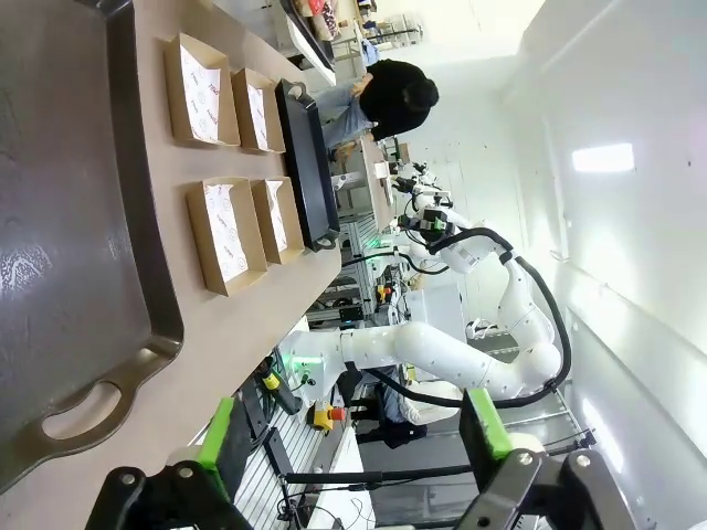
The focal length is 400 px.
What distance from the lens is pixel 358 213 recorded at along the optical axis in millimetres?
2883

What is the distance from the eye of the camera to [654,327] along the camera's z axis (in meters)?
2.263

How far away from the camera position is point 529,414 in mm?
4054

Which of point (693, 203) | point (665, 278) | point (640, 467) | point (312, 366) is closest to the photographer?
point (312, 366)

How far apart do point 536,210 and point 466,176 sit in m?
0.948

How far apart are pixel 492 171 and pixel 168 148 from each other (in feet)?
15.486

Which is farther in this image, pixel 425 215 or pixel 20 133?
pixel 425 215

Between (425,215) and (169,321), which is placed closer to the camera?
(169,321)

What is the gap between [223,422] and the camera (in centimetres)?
11.5

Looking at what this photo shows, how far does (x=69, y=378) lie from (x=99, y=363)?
37 millimetres

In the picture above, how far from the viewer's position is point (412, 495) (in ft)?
10.717

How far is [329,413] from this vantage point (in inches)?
44.73

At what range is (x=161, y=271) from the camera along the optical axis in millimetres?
354

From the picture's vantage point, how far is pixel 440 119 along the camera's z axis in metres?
4.575

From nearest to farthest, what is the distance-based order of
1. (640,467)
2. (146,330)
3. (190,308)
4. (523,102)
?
(146,330) < (190,308) < (640,467) < (523,102)

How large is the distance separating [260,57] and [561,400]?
4623 millimetres

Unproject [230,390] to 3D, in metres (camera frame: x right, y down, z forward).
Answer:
(-0.156, 0.152, 0.479)

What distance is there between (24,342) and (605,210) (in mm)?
3561

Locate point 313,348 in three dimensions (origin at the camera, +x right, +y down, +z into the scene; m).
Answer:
(-0.106, 0.209, 1.061)

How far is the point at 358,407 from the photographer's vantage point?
10.780 ft

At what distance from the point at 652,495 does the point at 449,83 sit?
4.760m

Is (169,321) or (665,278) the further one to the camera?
(665,278)

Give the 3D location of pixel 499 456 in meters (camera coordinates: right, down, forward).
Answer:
(0.039, 0.050, 0.094)
